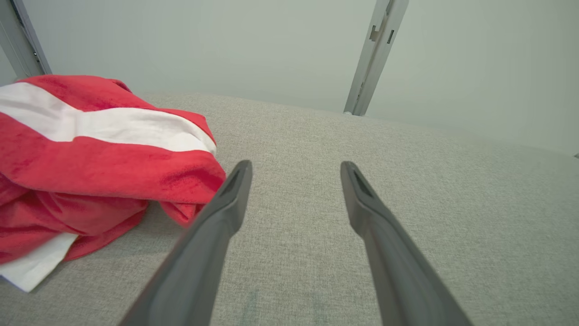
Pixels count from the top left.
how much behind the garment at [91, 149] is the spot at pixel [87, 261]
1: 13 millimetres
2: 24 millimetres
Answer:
2
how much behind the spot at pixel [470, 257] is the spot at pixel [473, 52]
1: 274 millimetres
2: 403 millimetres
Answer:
2
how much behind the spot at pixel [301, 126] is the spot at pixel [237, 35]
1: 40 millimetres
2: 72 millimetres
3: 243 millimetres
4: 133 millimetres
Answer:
3
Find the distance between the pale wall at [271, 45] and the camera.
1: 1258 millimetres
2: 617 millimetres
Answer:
2
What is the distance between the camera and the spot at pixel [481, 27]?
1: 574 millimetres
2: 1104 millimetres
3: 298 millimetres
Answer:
1
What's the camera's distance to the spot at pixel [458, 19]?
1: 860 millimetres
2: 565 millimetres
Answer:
2
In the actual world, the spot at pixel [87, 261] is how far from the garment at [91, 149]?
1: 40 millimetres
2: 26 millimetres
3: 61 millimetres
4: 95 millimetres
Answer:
4
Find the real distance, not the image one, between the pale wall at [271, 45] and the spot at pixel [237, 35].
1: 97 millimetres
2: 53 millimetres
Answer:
1
